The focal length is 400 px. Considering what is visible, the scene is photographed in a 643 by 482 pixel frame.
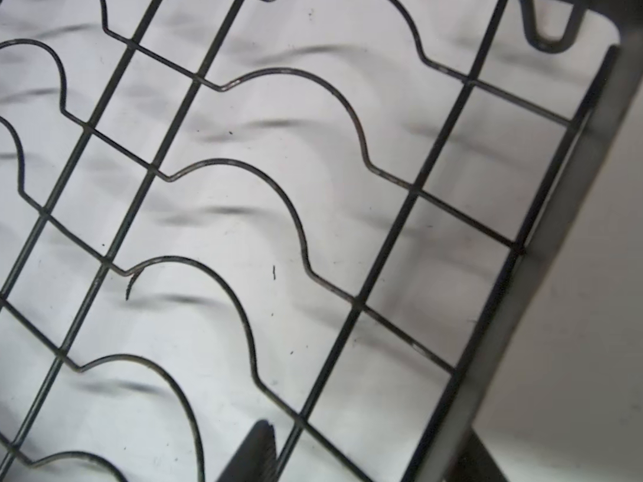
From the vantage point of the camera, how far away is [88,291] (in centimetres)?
16.7

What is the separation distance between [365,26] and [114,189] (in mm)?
114

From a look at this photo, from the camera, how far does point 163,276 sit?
0.517 ft

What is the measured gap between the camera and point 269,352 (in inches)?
5.65

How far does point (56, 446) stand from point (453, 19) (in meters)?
0.208

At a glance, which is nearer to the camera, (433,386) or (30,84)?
(433,386)

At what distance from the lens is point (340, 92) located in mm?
137

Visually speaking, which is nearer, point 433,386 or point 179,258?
point 433,386

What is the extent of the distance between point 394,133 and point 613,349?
0.091 m

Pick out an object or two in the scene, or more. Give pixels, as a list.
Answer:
- dish rack (554, 217)

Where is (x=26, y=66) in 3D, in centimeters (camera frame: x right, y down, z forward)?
(-13.2, -7.4, 18.9)

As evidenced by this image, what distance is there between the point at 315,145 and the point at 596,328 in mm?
105

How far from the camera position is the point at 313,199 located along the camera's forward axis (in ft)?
0.456

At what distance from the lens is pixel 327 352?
0.451 feet

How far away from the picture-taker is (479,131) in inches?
4.85

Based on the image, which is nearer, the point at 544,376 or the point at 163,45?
the point at 544,376

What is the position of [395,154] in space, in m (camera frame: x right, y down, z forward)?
(0.025, -0.027, 0.130)

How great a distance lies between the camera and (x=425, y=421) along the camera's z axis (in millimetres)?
128
